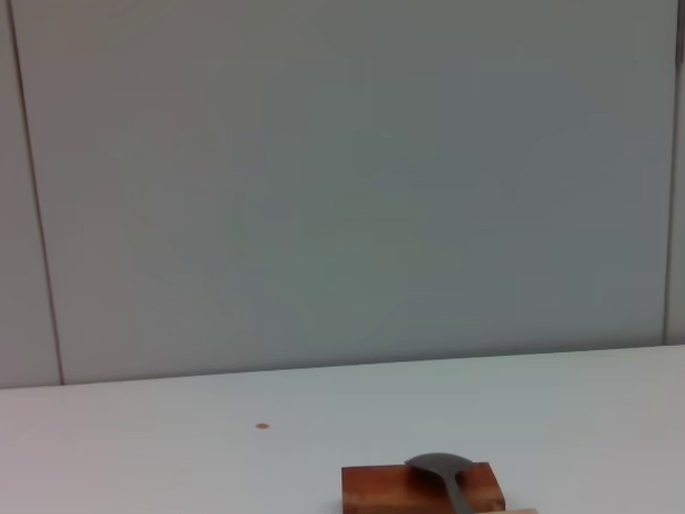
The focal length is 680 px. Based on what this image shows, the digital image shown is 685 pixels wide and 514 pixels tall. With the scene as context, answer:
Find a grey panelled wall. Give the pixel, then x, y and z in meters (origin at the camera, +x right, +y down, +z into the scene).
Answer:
(336, 177), at (-0.004, -0.050, 0.428)

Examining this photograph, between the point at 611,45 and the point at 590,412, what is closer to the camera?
the point at 590,412

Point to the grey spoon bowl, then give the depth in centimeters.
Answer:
[439,468], 26.9 centimeters

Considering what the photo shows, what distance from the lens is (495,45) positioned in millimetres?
416

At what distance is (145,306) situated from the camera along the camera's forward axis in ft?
1.438

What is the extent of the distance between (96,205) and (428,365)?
233 mm

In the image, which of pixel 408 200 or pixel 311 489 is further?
pixel 408 200

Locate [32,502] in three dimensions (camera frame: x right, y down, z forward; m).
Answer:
(-0.138, 0.109, 0.303)

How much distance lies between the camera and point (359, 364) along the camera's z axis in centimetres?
45.6

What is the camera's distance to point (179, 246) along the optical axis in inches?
16.98

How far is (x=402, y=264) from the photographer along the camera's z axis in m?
0.444

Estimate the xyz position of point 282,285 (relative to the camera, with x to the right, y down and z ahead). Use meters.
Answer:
(-0.039, 0.019, 0.441)

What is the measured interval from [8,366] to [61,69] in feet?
0.629

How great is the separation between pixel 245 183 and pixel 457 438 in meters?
0.198

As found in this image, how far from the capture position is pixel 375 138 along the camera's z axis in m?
0.424

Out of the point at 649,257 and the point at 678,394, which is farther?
the point at 649,257

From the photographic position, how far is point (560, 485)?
0.295m

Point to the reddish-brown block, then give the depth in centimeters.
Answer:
[422, 493], 25.7 centimeters

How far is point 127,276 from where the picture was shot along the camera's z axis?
0.433 meters

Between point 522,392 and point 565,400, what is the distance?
0.079ft
